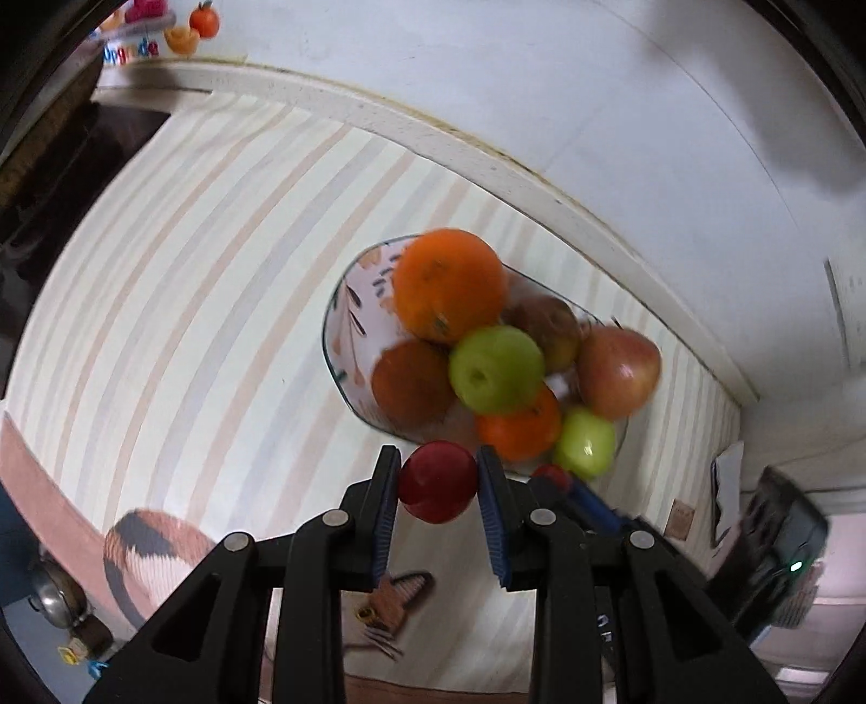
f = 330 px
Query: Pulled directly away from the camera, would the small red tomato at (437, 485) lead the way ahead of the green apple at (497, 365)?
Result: No.
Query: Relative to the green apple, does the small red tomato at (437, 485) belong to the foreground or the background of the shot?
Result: The foreground.
